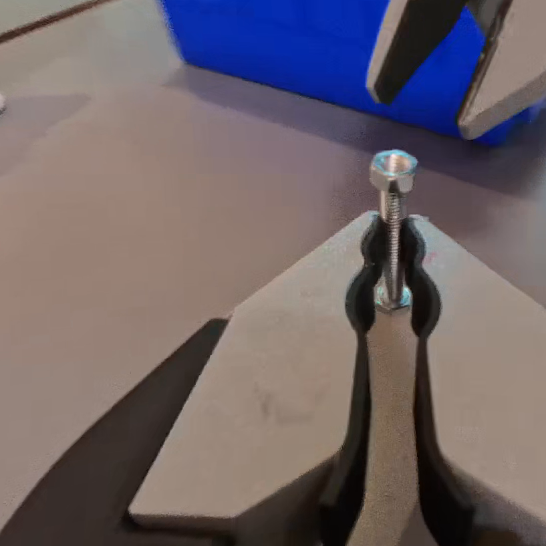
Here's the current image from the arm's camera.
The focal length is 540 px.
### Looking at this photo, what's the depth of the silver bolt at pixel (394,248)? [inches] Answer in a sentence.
The range from the camera to the silver bolt at pixel (394,248) is 5.0 in.

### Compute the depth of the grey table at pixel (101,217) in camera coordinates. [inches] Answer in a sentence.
The depth at the grey table at pixel (101,217) is 12.6 in.

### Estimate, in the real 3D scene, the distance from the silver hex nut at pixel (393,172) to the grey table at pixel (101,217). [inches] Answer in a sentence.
Taking depth into account, the silver hex nut at pixel (393,172) and the grey table at pixel (101,217) are 9.2 in apart.

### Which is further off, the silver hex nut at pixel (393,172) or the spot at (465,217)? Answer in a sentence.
Of the pair the silver hex nut at pixel (393,172) and the spot at (465,217), the one farther out is the spot at (465,217).

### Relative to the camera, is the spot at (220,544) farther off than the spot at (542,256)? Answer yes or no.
No

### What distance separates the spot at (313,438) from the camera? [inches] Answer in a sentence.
Judging by eye, the spot at (313,438) is 2.9 in from the camera.

